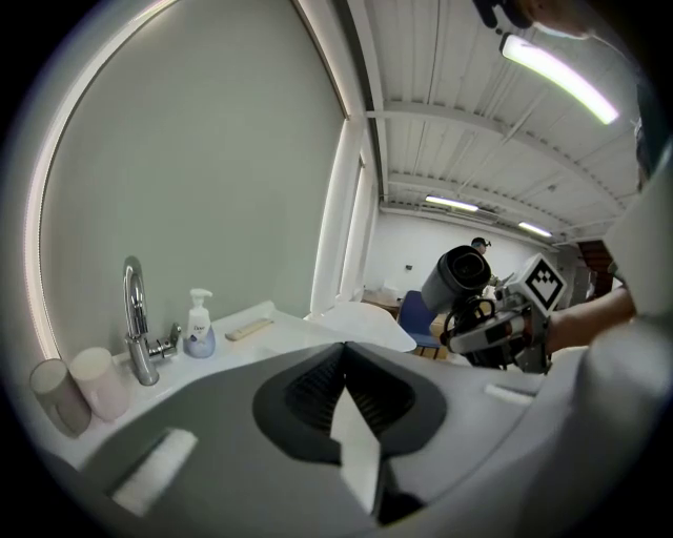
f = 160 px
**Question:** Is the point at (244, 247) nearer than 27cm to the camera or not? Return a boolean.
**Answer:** False

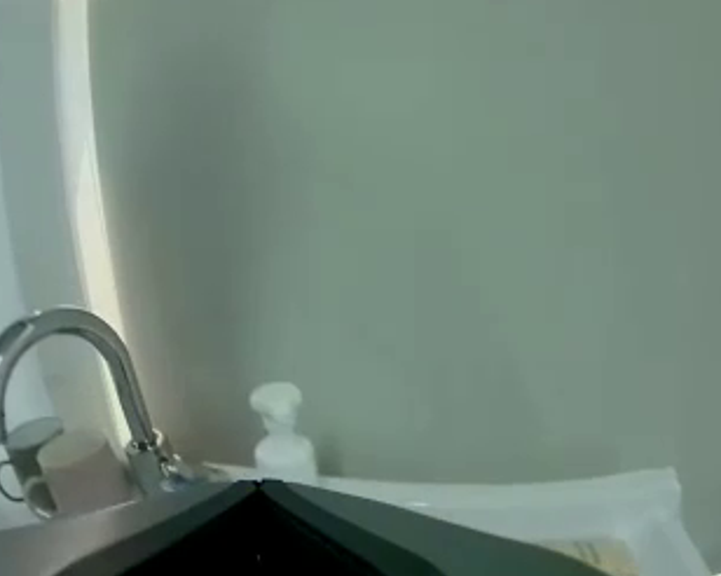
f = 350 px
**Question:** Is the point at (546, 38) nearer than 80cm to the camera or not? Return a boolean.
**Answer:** True

